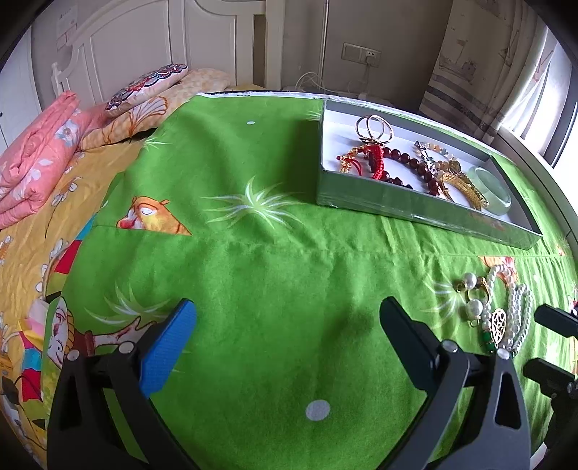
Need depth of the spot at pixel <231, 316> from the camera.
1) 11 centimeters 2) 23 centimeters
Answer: 1
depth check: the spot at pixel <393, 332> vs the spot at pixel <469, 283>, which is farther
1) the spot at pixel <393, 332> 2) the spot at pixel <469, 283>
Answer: 2
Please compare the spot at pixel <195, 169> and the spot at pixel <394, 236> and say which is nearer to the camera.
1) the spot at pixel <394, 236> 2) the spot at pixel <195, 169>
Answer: 1
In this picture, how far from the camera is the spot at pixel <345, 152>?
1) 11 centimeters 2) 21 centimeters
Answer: 2
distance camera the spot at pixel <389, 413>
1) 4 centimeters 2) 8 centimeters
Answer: 2
